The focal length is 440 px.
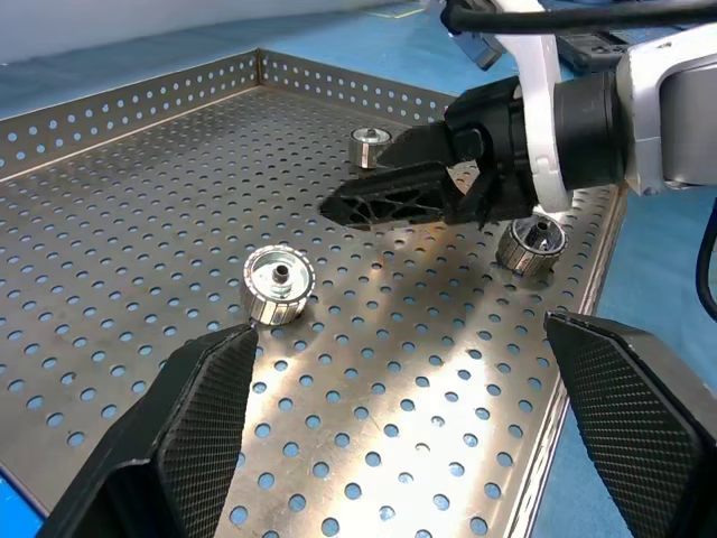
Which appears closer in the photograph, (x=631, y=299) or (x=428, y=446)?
(x=428, y=446)

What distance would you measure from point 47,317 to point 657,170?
11.86 inches

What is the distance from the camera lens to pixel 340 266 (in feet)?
0.93

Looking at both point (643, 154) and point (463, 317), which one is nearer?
point (643, 154)

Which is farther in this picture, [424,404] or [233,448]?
[424,404]

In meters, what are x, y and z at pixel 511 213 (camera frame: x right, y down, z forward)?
(0.078, -0.031, 0.223)

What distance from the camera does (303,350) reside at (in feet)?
0.76

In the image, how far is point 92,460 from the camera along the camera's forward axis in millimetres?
61

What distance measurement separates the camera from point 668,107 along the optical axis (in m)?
0.16

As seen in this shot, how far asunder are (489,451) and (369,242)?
15.4 centimetres

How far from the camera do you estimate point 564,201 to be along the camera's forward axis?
0.658 ft

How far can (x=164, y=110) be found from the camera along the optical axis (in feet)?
1.42

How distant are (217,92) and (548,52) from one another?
391mm

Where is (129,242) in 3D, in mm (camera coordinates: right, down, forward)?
(-150, -21, 292)

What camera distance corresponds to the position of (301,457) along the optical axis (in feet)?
0.62

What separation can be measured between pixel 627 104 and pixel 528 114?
0.04 m

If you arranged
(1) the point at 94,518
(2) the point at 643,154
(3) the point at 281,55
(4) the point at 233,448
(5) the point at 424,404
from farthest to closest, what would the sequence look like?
(3) the point at 281,55 → (5) the point at 424,404 → (2) the point at 643,154 → (4) the point at 233,448 → (1) the point at 94,518

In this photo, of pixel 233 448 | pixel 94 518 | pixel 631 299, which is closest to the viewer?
pixel 94 518

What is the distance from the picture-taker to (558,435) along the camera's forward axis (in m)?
0.20

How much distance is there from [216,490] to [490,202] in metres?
0.18

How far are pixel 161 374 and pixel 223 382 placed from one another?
0.01 meters

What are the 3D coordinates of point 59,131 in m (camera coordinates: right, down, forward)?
(-0.241, -0.117, 0.357)

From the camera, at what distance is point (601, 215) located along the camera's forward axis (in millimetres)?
344
